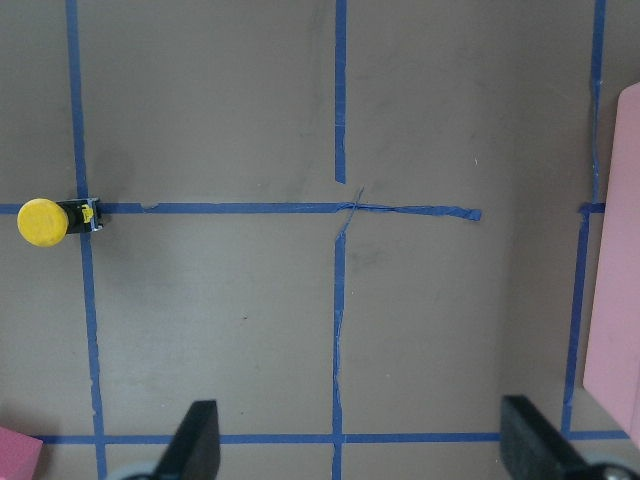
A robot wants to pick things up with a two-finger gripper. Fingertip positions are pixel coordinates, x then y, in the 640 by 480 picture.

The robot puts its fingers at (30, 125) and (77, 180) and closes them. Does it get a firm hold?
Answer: No

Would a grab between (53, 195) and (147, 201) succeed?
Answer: No

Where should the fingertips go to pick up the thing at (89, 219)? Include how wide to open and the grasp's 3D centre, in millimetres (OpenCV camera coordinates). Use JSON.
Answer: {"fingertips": [[52, 185], [71, 252]], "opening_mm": 58, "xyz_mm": [-219, -19, 392]}

